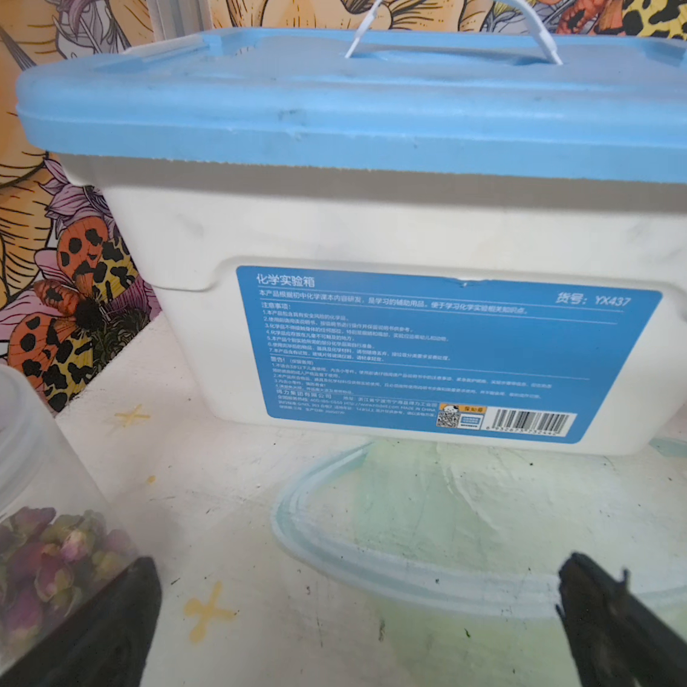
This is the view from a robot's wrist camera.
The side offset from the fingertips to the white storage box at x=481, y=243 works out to 43 mm to the right.
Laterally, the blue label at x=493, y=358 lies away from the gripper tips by 60 mm to the right.
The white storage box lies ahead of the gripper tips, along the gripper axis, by 89 mm.
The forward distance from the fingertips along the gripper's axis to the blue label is 107 mm.
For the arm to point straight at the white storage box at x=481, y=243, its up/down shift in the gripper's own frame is 53 mm up.
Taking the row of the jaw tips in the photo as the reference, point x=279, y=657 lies below it.
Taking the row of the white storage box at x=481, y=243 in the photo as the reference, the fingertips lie below it.
